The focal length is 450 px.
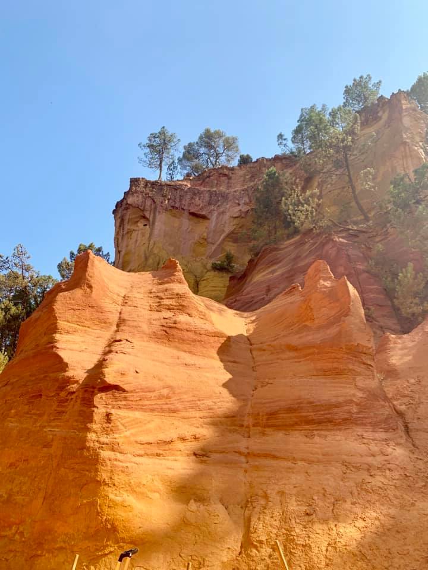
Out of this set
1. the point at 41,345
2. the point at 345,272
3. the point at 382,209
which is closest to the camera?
the point at 41,345

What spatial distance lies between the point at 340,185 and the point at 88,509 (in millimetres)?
28919

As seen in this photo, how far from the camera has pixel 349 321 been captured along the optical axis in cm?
1039

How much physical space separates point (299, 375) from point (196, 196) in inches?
1320

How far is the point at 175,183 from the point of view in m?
43.1

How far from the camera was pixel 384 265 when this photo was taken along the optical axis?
19.6 m

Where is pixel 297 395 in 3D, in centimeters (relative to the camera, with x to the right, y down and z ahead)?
(170, 224, 909)

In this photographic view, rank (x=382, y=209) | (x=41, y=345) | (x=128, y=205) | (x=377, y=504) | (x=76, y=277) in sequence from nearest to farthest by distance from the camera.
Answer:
1. (x=377, y=504)
2. (x=41, y=345)
3. (x=76, y=277)
4. (x=382, y=209)
5. (x=128, y=205)

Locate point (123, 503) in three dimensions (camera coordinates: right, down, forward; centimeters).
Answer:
(-134, 326, 666)

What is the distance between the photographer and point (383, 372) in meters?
11.3

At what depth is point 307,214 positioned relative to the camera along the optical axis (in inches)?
1009

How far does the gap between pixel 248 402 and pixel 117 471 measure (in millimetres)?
3189

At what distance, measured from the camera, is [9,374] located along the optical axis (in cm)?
930

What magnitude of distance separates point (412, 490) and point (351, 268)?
42.9 ft

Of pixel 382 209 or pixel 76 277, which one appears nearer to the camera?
pixel 76 277

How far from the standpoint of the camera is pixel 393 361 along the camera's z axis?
11516mm

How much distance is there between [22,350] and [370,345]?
25.9ft

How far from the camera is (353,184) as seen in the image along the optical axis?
28016 mm

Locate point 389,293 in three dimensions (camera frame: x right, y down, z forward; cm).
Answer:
(726, 33, 1855)

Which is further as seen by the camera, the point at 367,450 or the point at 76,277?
the point at 76,277

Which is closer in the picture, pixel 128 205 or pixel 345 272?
pixel 345 272

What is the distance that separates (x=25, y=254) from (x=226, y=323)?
23449 mm

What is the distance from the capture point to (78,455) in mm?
7004
